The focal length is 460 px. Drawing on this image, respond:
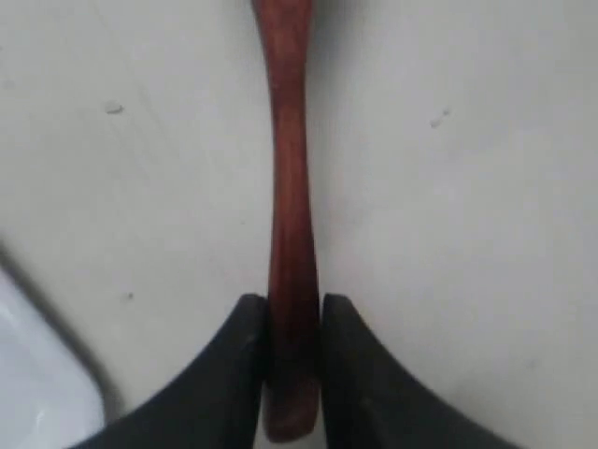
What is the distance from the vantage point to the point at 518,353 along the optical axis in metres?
0.204

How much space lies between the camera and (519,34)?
168 millimetres

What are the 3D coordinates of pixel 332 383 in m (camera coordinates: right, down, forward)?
(0.007, 0.036, 0.094)

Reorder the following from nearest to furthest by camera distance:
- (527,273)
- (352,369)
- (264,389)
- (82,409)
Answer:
(352,369) < (264,389) < (82,409) < (527,273)

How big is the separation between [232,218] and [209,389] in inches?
3.09

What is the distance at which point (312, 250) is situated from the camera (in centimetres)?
10.7

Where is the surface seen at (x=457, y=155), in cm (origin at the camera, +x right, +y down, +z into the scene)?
(5.9, -1.8, 17.1)

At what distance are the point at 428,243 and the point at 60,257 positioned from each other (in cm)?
12.6

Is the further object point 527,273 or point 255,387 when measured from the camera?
point 527,273

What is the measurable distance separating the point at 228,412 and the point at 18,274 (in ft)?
0.308

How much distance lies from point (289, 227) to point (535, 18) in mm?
132

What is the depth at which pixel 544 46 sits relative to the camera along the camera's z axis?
0.173m

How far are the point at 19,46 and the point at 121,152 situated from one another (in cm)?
3.6

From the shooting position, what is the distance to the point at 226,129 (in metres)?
0.141

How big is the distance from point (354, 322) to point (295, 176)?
3.4 cm

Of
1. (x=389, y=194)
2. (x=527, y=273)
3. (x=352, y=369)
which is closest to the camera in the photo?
(x=352, y=369)

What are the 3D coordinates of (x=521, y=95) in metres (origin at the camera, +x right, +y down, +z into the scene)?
(0.084, -0.041, 0.174)

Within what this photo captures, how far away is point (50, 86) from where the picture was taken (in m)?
0.124

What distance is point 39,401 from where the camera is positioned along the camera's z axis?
0.449 ft

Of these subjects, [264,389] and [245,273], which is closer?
[264,389]

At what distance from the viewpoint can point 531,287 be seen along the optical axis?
19.8 cm

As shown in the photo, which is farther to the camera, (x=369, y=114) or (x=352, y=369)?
(x=369, y=114)

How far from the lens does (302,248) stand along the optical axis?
10.4 centimetres
